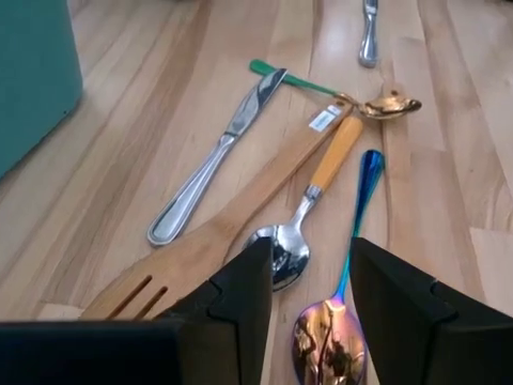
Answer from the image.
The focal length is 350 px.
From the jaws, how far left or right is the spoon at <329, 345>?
Roughly 0.6in to the right for the spoon at <329, 345>.
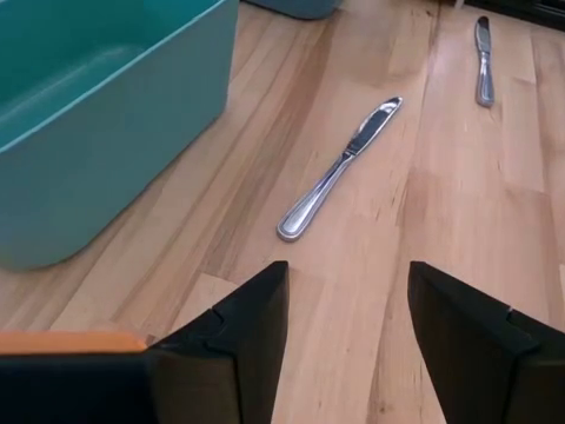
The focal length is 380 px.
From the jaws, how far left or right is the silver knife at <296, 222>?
Roughly 1.0in to the left for the silver knife at <296, 222>.
